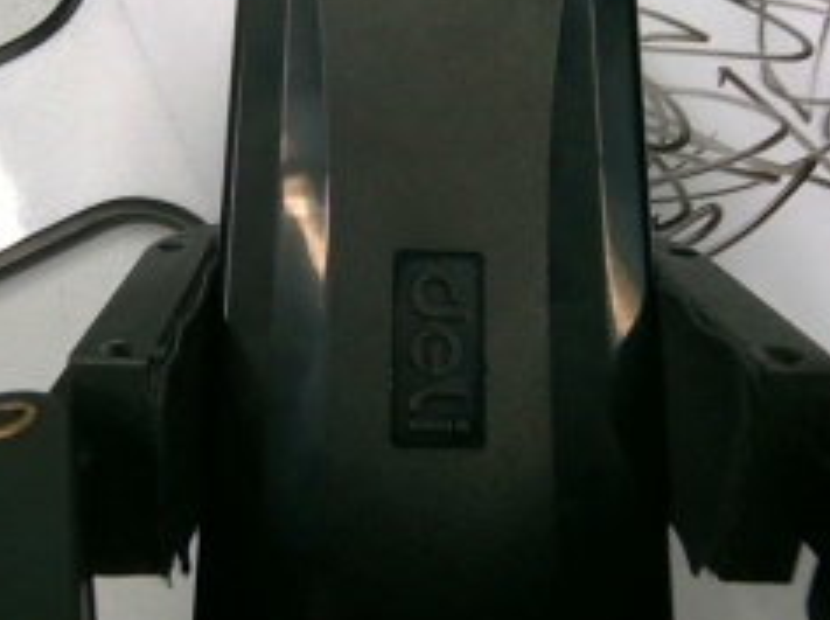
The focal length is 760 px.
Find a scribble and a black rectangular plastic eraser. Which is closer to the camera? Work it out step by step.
Scribble: pixel (758, 120), depth ≈ 13.8 cm
Black rectangular plastic eraser: pixel (436, 506), depth ≈ 6.8 cm
Comparison: 6.8 < 13.8
Closer: black rectangular plastic eraser
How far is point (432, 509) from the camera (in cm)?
6.8
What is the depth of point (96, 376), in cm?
6.1
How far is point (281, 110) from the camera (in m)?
0.077
